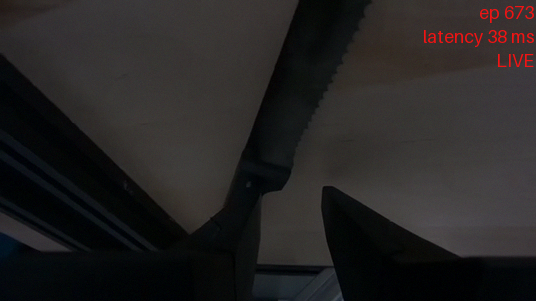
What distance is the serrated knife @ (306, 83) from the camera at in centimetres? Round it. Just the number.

8

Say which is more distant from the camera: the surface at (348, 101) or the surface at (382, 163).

surface at (382, 163)

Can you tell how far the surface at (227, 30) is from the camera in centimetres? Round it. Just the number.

7

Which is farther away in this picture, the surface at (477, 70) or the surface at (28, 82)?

surface at (28, 82)

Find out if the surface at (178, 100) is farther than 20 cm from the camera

no

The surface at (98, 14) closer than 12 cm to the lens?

yes

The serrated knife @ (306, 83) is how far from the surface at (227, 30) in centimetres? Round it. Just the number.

3

